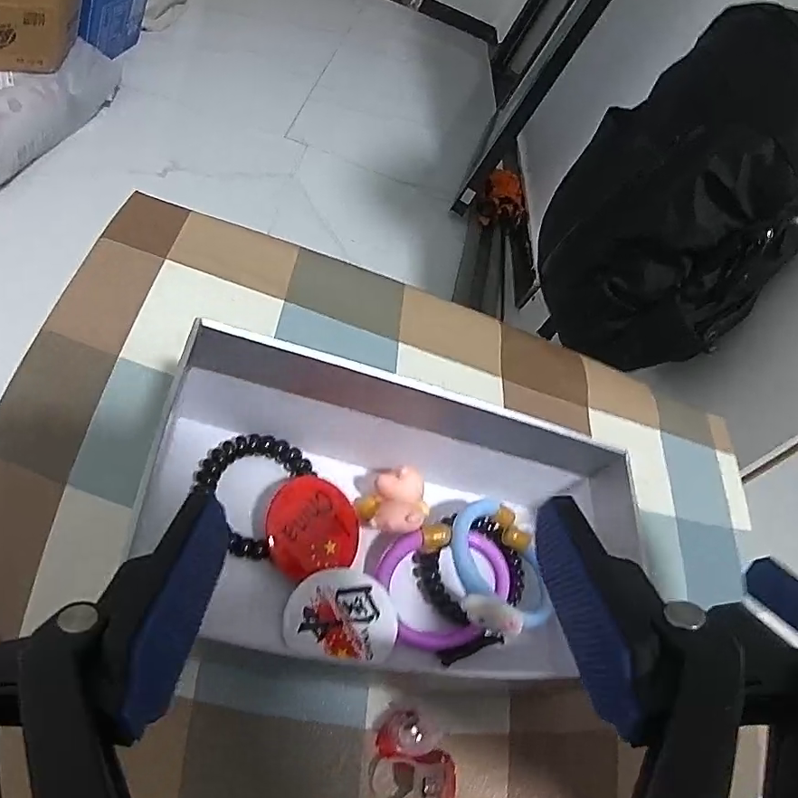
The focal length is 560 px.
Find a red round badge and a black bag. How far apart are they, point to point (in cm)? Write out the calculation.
Red round badge: pixel (311, 525), depth ≈ 20.0 cm
Black bag: pixel (693, 194), depth ≈ 41.6 cm
Offset in the image plane ≈ 36.8 cm
Depth offset = 41.6 - 20.0 = 21.6 cm
Straight-line distance = √(offset in the image plane² + depth offset²) = √(36.8² + 21.6²) = 42.7 cm
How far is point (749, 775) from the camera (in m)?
0.20
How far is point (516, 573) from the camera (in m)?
0.22
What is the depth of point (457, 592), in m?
0.22
